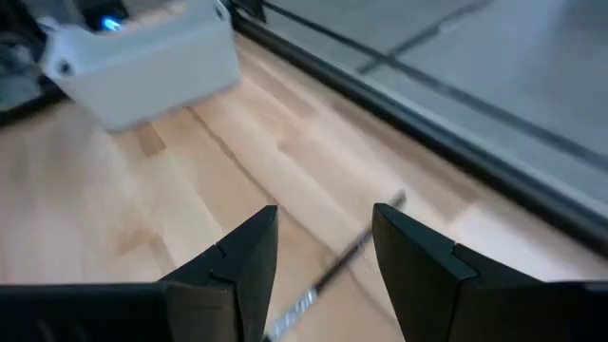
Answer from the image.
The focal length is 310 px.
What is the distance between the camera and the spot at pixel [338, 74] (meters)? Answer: 0.356 m.
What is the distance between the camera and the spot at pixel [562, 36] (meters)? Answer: 1.803 m.
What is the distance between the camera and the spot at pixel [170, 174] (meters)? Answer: 0.310 m.
